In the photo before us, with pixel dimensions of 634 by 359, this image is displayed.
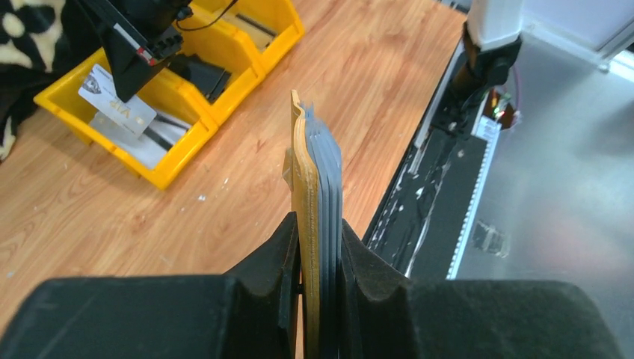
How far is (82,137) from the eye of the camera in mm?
439

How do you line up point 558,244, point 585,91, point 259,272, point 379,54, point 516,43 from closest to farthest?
point 259,272 < point 516,43 < point 558,244 < point 379,54 < point 585,91

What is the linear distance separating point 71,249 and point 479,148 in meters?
0.619

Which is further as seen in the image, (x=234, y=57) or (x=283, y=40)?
(x=283, y=40)

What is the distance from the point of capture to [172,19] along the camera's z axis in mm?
347

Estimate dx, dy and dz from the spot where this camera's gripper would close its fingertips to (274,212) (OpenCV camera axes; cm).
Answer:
(-6.8, 2.4, 30.7)

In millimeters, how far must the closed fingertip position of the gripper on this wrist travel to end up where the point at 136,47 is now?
312

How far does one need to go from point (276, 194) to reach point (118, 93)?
0.236 meters

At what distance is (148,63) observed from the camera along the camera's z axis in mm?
343

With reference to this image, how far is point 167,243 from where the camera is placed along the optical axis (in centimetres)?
41.9

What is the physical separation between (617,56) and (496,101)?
0.348 m

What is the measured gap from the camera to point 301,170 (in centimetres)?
9.5

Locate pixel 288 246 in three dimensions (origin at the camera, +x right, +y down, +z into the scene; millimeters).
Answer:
(-11, 21, 108)

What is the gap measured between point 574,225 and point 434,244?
0.823 ft

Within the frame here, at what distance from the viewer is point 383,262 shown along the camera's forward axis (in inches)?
3.65

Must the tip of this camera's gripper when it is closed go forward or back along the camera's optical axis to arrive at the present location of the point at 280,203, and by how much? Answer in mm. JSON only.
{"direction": "forward", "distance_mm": 314}

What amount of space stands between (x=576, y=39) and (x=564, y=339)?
0.913 m

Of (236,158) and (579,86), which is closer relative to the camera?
(236,158)

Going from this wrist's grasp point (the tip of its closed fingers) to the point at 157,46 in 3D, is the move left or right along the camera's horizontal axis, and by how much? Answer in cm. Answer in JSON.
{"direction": "left", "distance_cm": 17.7}

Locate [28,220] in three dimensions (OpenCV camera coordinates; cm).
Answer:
(-37.5, 4.8, 40.7)

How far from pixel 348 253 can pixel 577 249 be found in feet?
1.854

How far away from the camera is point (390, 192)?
0.499 meters

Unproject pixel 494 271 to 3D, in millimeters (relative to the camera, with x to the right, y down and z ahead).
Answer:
(249, 128, 465)

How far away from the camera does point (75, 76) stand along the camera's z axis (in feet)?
1.351

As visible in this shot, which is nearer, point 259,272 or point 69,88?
point 259,272

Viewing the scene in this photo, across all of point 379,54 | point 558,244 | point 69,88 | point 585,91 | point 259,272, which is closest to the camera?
point 259,272

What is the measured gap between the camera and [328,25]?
618 mm
